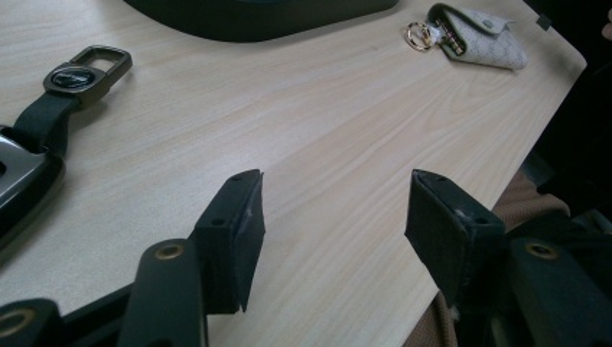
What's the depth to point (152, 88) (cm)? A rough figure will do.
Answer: 16 cm.
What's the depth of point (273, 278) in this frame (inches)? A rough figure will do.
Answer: 5 in.
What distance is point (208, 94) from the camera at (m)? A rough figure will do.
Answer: Approximately 0.17 m.
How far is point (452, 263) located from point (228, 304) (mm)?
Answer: roughly 55 mm
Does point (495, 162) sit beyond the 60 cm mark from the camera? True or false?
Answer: False
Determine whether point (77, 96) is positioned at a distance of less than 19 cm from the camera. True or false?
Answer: True
